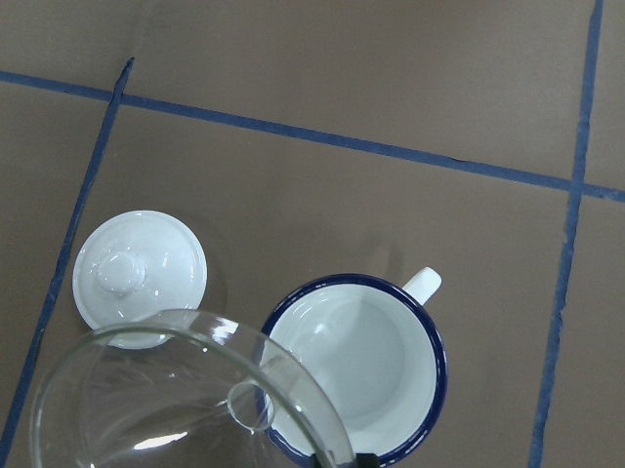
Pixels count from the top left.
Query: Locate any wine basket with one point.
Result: Can't see any wine basket.
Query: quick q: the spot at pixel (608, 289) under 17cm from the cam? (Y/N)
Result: N.
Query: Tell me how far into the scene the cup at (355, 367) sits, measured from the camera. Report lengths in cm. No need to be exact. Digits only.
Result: 30
